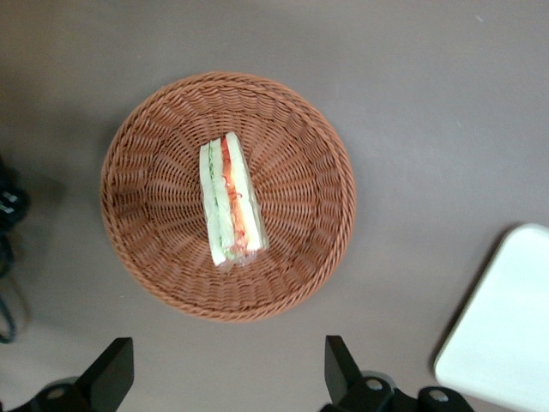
**Check whether the basket measures more than 5.8 in from side to side.**
yes

**Give me the range from the camera to the sandwich.**
13.3 in

**depth of the tray**
19.1 in

